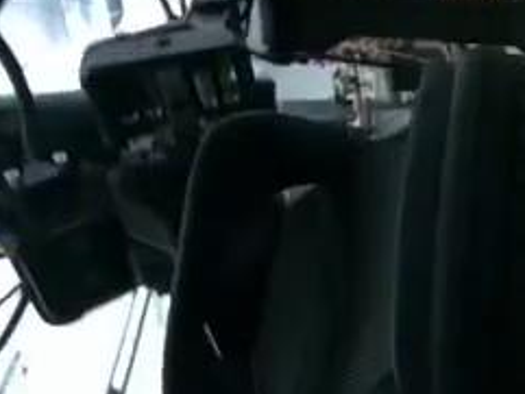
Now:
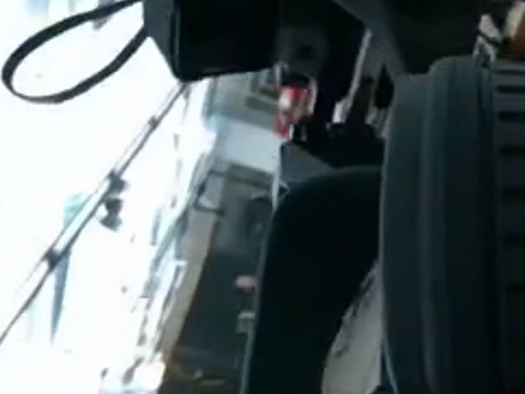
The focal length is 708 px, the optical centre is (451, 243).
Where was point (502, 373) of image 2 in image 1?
on the gripper
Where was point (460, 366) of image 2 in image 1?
on the gripper
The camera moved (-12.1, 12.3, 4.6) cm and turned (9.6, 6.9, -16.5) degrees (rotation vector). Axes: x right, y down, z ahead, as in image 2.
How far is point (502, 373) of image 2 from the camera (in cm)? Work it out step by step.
Match in image 1: it moves with the camera, so can't triangulate
Estimated depth ≈ 7.2 cm
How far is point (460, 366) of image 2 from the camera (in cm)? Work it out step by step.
Match in image 1: it moves with the camera, so can't triangulate
Estimated depth ≈ 7.2 cm
